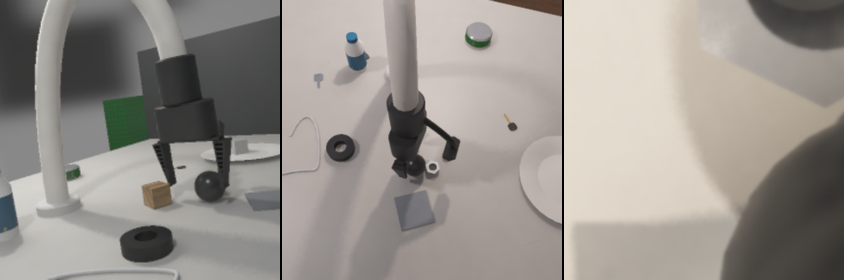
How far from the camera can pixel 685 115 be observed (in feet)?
0.40

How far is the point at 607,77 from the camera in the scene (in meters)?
0.12

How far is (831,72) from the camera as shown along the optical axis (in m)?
0.10

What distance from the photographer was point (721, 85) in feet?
0.39

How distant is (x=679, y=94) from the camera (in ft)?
0.40
